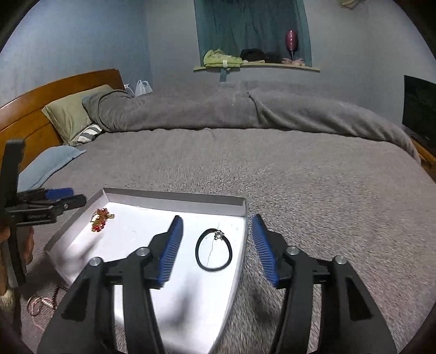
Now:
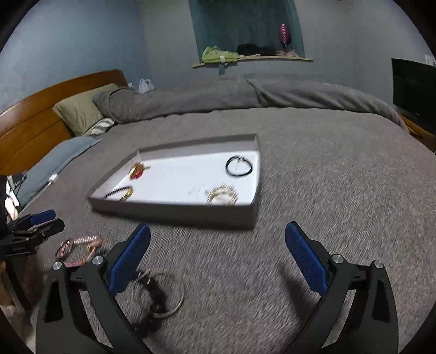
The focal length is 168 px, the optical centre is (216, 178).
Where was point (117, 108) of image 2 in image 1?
[105, 115]
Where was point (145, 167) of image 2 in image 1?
[109, 216]
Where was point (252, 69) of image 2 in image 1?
[256, 76]
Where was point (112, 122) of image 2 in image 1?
[99, 129]
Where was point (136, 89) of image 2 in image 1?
[132, 91]
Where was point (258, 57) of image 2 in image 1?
[263, 63]
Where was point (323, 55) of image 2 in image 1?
[331, 66]
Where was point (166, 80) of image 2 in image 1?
[165, 82]
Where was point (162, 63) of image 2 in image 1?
[162, 64]
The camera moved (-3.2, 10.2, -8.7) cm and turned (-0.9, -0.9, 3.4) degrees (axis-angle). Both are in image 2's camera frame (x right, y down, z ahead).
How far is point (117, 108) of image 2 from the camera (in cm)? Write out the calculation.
Same point in image 1: (105, 115)
Lens distortion: too large to triangulate
Depth ≈ 91.9 cm
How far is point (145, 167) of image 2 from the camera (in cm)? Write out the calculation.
Same point in image 1: (109, 216)
Lens distortion: too large to triangulate
Depth ≈ 36.0 cm
